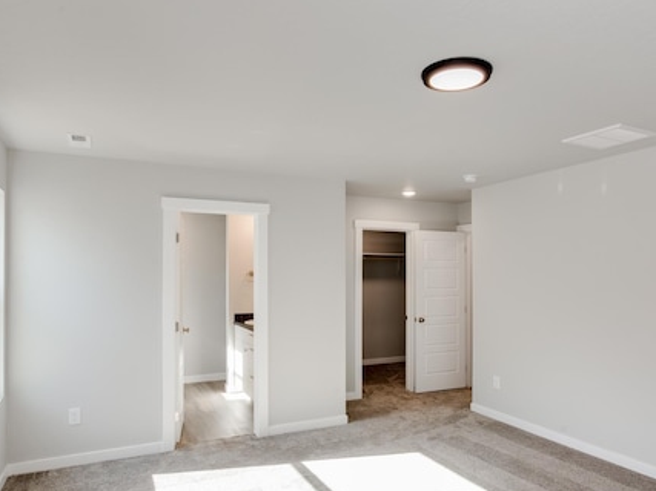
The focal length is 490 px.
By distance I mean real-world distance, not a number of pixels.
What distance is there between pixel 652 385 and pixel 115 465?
4148 mm

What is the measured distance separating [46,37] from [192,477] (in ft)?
9.66

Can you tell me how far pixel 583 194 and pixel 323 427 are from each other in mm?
3194

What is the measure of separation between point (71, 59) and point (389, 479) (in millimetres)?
3201

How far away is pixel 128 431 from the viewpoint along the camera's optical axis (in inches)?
159

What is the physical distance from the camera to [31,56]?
7.29 ft

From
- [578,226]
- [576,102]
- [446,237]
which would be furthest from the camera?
[446,237]

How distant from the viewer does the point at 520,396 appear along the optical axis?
463 centimetres

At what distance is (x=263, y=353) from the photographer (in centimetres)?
450

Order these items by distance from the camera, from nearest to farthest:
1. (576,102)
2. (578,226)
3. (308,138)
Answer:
(576,102) < (308,138) < (578,226)

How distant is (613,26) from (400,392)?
4.91 metres

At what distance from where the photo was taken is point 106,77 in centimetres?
243

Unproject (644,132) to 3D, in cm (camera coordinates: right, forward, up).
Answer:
(209, 317, 74)

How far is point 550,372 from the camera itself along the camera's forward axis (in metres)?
4.34

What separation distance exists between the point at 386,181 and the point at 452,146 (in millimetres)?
1431

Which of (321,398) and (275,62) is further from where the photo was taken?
(321,398)

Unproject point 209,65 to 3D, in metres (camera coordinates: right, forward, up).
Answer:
(-0.53, 2.28, 0.81)

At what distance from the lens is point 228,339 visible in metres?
6.37

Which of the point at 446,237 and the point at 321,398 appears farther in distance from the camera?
the point at 446,237

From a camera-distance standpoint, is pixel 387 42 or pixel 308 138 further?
pixel 308 138

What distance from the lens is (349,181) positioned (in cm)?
503

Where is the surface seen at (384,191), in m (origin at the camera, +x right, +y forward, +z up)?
(0.66, 5.59, 0.62)

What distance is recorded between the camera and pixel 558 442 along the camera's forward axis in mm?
4145
